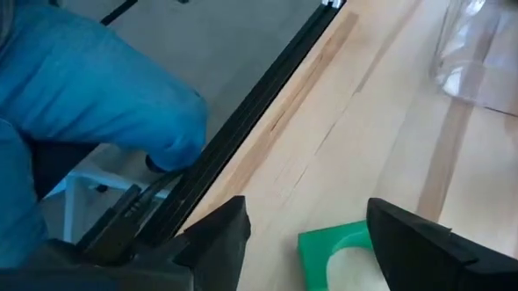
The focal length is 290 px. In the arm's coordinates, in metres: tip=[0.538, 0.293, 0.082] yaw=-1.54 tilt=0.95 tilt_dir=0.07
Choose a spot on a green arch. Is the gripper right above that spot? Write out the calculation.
Green arch: at (331, 253)
Where the gripper would land: (306, 249)
Offset right in the image ≈ 0.014 m
Offset up in the image ≈ -0.001 m
Image right, in the arm's axes = (cos(yaw), sin(yaw)) = (cos(-1.54), sin(-1.54)) = (0.031, -1.000)
Image up, in the arm's axes = (-sin(yaw), cos(yaw)) = (1.000, 0.031)
Move = offset right × image right + offset up × image up = 0.014 × (0.031, -1.000) + (-0.001) × (1.000, 0.031) = (-0.001, -0.014) m
Goal = tip + move = (0.538, 0.293) + (-0.001, -0.014) = (0.537, 0.279) m
Length of the move = √((-0.001)² + (-0.014)²) = 0.014 m
Lined up (within 0.02 m)? 0.014 < 0.02, so yes
